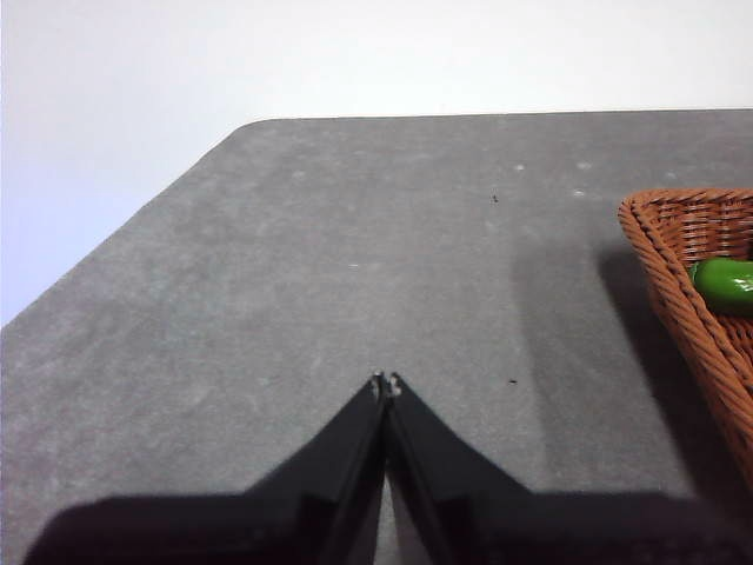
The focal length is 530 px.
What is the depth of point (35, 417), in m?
0.297
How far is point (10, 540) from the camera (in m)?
0.234
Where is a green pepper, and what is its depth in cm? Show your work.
Location: (722, 279)
Edges: (721, 257), (721, 313)
Apparent size = 313 - 257 = 56 px
Physical size ≈ 3.3 cm
Distance from the camera = focal length · physical size / apparent size = 530 · 3.3 / 56 = 31.2 cm
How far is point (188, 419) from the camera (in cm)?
28.9
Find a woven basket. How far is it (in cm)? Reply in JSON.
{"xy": [675, 228], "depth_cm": 34.9}
